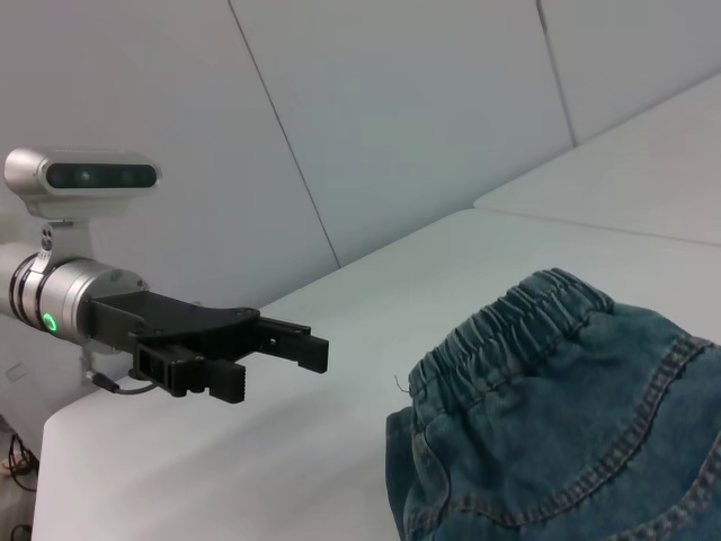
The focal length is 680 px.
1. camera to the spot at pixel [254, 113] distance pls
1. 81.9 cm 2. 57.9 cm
1.
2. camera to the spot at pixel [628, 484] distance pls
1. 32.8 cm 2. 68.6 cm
1.
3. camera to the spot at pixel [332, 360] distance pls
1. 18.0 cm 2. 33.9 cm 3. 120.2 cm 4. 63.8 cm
4.
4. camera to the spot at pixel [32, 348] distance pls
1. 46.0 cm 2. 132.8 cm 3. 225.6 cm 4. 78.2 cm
4.
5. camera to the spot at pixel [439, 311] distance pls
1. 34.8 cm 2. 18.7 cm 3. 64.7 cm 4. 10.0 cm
3.
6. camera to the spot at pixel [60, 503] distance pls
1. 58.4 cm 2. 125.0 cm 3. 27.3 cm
1.
